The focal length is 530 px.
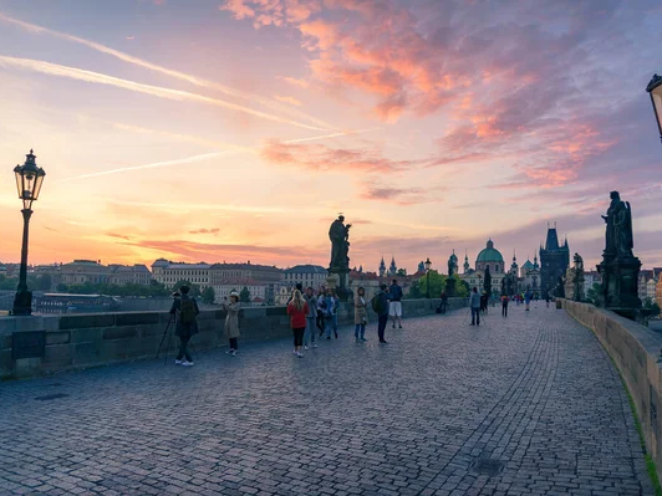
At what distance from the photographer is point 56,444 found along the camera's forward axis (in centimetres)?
573

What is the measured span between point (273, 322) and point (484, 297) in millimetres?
21679

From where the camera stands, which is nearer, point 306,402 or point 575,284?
point 306,402

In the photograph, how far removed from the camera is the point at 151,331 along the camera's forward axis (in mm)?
12623

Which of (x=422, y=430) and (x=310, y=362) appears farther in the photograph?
(x=310, y=362)

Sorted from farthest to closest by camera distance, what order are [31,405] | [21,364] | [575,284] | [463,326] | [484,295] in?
1. [575,284]
2. [484,295]
3. [463,326]
4. [21,364]
5. [31,405]

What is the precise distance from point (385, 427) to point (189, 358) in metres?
6.37

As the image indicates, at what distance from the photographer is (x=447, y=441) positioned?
226 inches

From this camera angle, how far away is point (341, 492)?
14.3 feet

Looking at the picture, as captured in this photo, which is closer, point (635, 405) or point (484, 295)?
point (635, 405)

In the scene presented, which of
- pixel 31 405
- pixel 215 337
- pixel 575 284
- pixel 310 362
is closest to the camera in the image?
pixel 31 405

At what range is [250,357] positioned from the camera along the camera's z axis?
12.9 metres

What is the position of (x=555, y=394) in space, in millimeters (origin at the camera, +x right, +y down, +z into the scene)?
(3505, 2292, 8152)

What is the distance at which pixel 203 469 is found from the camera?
495cm

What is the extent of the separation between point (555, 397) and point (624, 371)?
204cm

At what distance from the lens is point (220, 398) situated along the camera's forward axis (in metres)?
7.99

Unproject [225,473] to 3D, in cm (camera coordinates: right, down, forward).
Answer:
(-96, 206, 485)

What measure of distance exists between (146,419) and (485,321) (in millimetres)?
22654

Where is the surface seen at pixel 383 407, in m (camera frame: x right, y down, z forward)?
(0.74, 2.21, 7.31)

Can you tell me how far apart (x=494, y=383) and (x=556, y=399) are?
1368 millimetres

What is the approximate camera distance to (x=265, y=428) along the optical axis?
20.7 feet

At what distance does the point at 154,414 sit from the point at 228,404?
3.35 ft

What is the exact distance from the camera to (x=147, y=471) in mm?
4901
